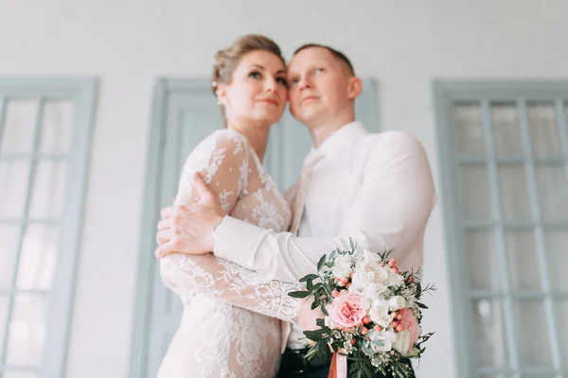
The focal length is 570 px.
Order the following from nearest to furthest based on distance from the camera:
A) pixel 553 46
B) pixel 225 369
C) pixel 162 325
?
1. pixel 225 369
2. pixel 162 325
3. pixel 553 46

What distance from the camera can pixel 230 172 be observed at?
63.1 inches

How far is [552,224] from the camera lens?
11.1ft

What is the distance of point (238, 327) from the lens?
1.48m

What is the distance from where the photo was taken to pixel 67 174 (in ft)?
11.5

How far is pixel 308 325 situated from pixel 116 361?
2.17 meters

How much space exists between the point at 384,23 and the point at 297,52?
6.30 feet

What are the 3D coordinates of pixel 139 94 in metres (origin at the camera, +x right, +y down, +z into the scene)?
(-0.93, -0.61, 3.64)

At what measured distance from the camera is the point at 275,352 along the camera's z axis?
1557mm

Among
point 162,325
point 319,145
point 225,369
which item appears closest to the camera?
point 225,369

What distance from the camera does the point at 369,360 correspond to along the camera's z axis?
1208mm

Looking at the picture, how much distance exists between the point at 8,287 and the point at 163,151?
4.01 ft

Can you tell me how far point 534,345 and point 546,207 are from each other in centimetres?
84

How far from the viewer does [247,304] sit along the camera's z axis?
4.78ft

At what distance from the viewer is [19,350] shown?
10.8 feet

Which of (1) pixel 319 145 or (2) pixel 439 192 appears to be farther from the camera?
(2) pixel 439 192

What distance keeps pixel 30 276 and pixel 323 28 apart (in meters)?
2.41

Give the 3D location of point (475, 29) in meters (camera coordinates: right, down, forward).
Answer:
(1.28, -1.06, 3.77)

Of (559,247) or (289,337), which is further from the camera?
(559,247)

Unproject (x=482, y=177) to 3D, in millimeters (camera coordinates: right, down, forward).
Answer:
(1229, -73, 3506)

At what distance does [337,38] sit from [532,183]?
1532mm

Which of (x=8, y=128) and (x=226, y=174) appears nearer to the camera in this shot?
(x=226, y=174)

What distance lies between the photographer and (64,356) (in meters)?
3.20
